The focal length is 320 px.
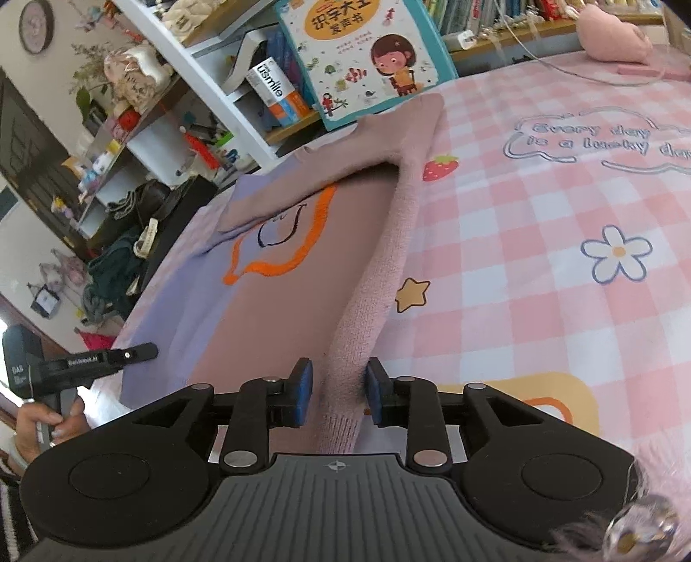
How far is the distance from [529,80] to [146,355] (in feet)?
1.852

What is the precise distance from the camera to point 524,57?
1.091 feet

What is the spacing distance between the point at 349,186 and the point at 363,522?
30.1 cm

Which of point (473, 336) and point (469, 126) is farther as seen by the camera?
point (469, 126)

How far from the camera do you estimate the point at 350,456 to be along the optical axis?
58 mm

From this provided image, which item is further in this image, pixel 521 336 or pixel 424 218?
pixel 424 218

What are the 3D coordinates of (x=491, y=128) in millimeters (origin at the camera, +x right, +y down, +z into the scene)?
(153, -157, 261)

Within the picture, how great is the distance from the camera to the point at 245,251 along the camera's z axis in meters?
0.353

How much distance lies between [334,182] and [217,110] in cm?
41.2

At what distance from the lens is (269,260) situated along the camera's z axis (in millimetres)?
302

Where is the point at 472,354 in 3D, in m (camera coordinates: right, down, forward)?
(0.067, 0.032, 0.144)

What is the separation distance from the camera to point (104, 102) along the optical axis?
34.45 inches

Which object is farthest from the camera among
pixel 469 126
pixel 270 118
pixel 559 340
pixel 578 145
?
pixel 270 118

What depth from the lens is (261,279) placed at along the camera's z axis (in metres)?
0.287

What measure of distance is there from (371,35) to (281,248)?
0.386 meters

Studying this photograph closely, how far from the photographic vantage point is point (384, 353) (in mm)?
175

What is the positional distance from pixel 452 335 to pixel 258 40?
629 millimetres

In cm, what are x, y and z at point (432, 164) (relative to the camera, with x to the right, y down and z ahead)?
(9.1, -11.5, 27.5)

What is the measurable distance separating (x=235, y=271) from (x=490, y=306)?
26.3 cm

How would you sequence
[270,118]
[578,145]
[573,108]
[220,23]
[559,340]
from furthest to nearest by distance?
[270,118], [220,23], [573,108], [578,145], [559,340]

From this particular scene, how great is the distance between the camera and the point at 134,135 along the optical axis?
0.744 metres

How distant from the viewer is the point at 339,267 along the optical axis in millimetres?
223

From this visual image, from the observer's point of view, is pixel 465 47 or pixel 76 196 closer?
pixel 465 47
